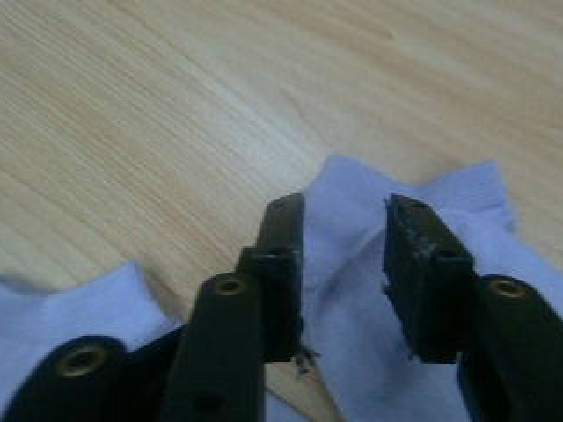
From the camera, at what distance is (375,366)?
113 millimetres

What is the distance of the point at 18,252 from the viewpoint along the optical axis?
0.159 metres

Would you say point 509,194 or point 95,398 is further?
point 509,194

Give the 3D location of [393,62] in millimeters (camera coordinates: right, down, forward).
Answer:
(54, -72, 180)

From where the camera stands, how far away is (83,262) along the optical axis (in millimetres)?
155

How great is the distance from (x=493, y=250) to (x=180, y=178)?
12.3 centimetres

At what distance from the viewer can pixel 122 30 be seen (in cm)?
19.8

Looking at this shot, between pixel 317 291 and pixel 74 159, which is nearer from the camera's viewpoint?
pixel 317 291

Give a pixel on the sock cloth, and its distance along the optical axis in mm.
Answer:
(349, 291), 111 mm

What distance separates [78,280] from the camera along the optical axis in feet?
0.501

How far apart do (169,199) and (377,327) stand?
0.328ft

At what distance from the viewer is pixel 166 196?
16.3cm

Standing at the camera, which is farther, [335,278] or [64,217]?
[64,217]

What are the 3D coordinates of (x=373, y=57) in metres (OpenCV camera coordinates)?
(0.045, -0.075, 0.182)

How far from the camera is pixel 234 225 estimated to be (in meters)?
0.156

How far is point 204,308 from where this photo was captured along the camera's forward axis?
2.53 inches

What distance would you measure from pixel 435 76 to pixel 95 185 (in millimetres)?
160

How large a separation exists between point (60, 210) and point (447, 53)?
0.189 m
